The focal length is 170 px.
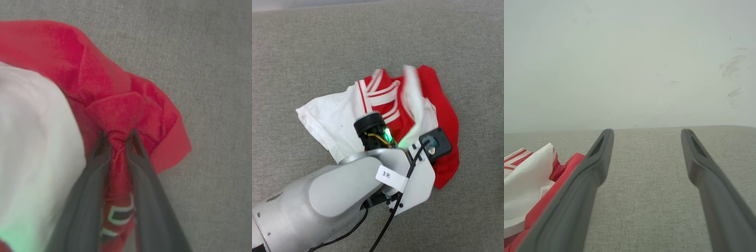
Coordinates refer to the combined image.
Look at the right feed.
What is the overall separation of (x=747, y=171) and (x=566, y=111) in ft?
1.883

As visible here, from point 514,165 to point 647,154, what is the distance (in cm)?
21.1

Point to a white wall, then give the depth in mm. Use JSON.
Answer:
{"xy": [647, 63], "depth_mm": 536}

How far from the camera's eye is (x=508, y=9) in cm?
49.7

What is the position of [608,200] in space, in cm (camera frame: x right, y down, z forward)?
(-2.9, 10.2, 23.7)

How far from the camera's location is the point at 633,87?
575 millimetres

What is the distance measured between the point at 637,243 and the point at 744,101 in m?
0.592

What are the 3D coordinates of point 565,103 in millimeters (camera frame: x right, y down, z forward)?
(-223, -81, 617)

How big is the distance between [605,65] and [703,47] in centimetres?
31.2

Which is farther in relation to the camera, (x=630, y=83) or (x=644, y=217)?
(x=630, y=83)

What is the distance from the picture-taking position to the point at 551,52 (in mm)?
543

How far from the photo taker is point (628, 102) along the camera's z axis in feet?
1.967

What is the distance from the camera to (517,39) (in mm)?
533

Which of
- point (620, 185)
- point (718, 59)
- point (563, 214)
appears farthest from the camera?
point (718, 59)

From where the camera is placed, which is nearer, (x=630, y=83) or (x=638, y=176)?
(x=638, y=176)

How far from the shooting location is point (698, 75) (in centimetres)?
53.8

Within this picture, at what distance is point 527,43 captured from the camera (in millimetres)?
536

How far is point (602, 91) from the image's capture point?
1.926 feet
